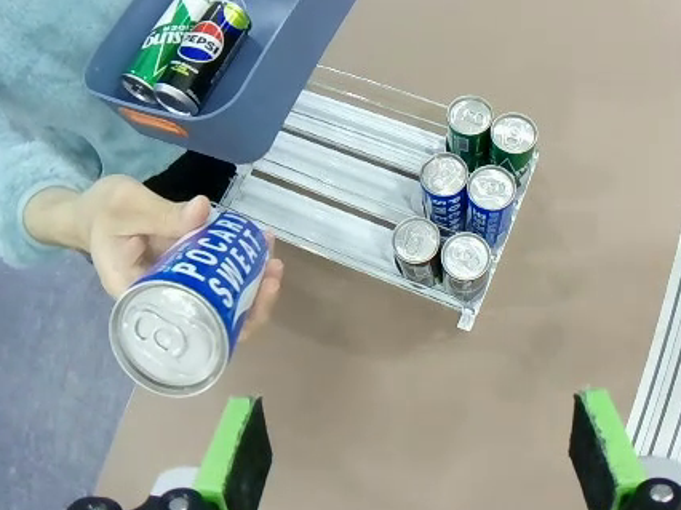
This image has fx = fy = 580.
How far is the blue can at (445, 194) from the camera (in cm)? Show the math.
True size ≈ 4.4 cm
Opposite edges: (424, 194), (465, 194)
Size in pixels = 465 − 424 = 41 px
Distance = focal length × true size ÷ size in pixels = 580 × 4.4 ÷ 41 = 62.2 cm
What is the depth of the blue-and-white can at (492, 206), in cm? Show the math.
True size ≈ 4.5 cm
Opposite edges: (469, 206), (513, 207)
Size in pixels = √((513 − 469)² + (207 − 206)²) = 44 px
Distance = focal length × true size ÷ size in pixels = 580 × 4.5 ÷ 44 = 59.3 cm
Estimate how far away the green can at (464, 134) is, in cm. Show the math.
True size ≈ 4.6 cm
Opposite edges: (448, 134), (489, 134)
Size in pixels = 489 − 448 = 41 px
Distance = focal length × true size ÷ size in pixels = 580 × 4.6 ÷ 41 = 65.1 cm
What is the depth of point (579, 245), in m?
0.718
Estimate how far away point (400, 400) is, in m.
0.665
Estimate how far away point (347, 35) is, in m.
0.852
